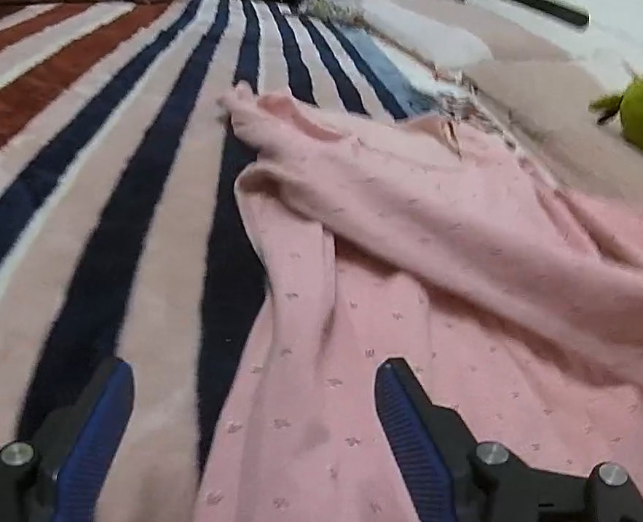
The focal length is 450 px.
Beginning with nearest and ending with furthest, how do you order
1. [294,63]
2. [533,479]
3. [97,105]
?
1. [533,479]
2. [97,105]
3. [294,63]

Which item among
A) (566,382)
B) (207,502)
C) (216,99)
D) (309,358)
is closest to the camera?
(207,502)

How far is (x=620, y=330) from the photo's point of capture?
23.2 cm

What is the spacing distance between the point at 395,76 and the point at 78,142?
23.37 inches

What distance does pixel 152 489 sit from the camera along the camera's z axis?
133 mm

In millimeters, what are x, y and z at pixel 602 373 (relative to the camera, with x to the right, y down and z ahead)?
(178, 70, 234)

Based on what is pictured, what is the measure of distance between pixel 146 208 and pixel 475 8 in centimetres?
128.8

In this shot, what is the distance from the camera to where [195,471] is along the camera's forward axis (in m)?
0.14

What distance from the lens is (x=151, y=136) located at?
0.34m

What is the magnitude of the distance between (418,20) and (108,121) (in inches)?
36.43

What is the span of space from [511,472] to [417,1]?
4.635 feet

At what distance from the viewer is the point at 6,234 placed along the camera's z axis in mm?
201

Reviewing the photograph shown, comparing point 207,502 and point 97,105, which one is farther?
point 97,105

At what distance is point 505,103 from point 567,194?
33.1 centimetres

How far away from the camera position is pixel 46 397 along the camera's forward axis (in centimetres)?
14.3

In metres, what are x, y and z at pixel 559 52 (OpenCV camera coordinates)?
(0.598, -0.491, 0.890)

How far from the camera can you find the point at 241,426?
0.518ft

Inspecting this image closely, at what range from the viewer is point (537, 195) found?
0.41m

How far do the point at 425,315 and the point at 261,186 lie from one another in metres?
0.13

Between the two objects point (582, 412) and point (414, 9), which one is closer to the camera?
point (582, 412)

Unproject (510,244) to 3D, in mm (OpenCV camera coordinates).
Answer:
(118, -9, 260)

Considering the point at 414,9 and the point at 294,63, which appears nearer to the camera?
the point at 294,63

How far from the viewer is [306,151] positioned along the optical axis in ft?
1.07
